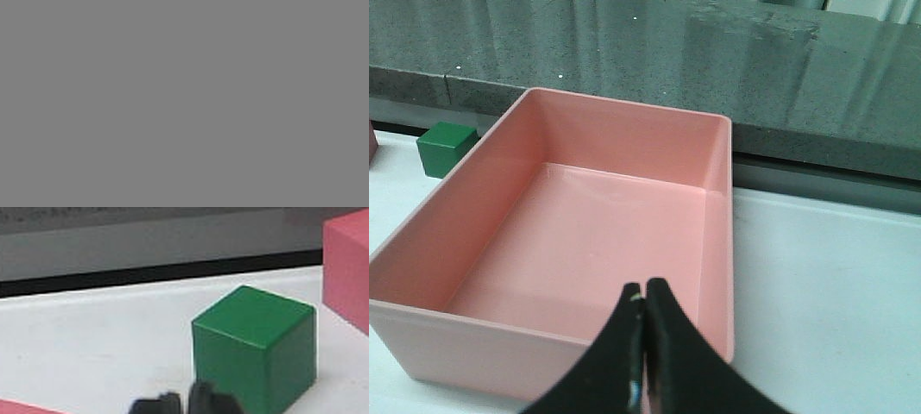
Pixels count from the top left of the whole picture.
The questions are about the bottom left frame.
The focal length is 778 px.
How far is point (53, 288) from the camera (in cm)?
56.3
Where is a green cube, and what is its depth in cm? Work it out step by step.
Pixel: (255, 351)
Opposite edges: (194, 355), (315, 355)
Span in the image = 315 − 194 = 121 px
Physical span ≈ 6.6 cm
Distance from the camera = focal length × physical span / span in the image = 778 × 6.6 / 121 = 42.4 cm
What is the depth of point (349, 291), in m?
0.478
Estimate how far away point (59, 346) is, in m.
0.489
